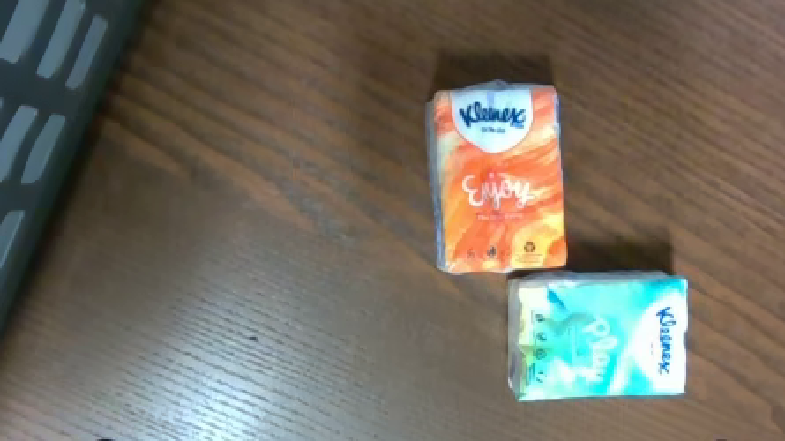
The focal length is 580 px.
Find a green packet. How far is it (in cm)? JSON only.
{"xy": [597, 323], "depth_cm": 23.7}
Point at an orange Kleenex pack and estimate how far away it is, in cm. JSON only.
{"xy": [491, 120], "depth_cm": 22.9}
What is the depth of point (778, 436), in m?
0.284
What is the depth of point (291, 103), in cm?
24.9
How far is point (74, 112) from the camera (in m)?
0.214
